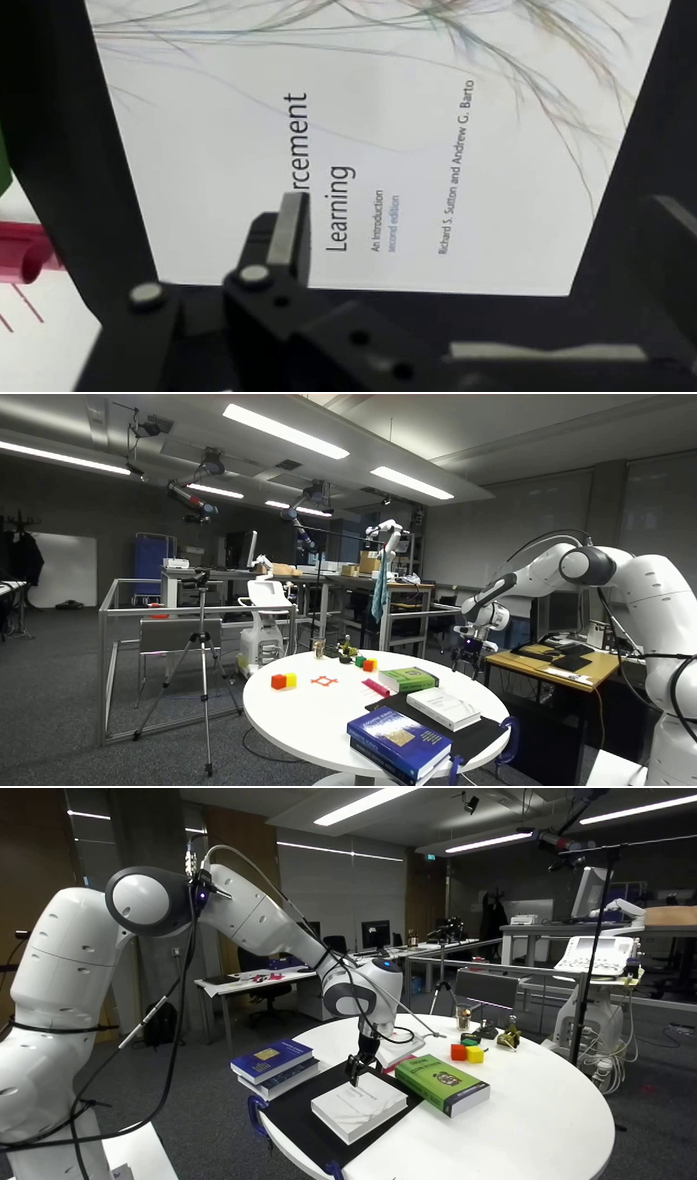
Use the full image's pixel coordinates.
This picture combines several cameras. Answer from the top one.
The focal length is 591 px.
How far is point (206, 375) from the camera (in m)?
0.111
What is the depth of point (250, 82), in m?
0.264
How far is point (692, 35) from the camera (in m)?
0.284
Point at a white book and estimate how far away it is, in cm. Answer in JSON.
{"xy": [378, 134], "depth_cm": 27.8}
